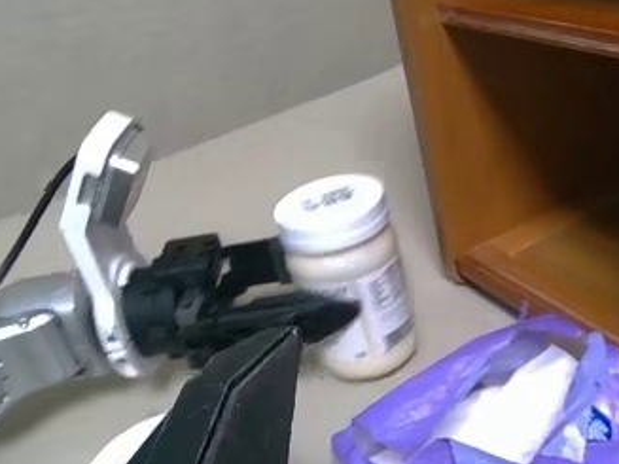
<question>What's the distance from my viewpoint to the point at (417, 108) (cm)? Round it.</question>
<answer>The depth is 37 cm.</answer>
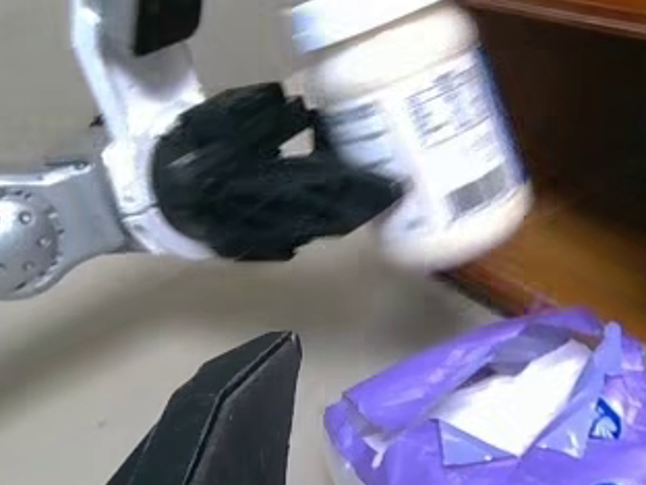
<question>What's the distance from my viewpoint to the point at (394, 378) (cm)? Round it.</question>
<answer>The depth is 27 cm.</answer>
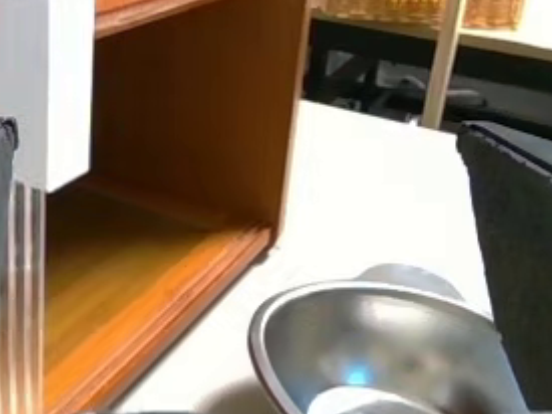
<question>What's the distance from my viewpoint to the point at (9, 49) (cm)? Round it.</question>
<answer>The depth is 19 cm.</answer>
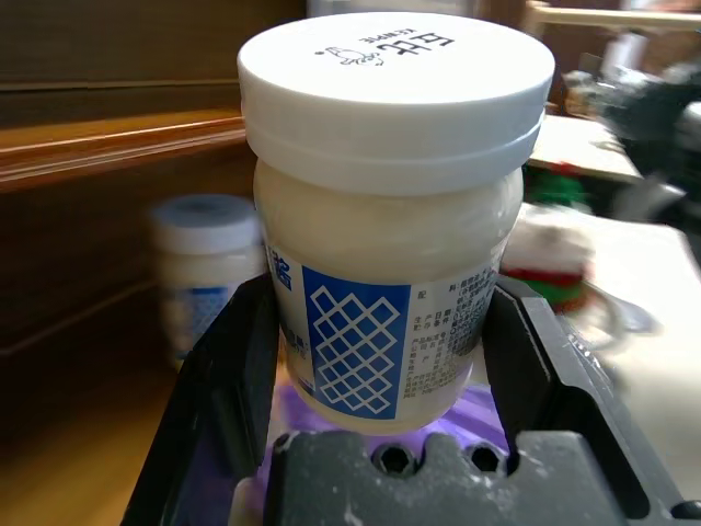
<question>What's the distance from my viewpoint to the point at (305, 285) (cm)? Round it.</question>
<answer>The depth is 8 cm.</answer>
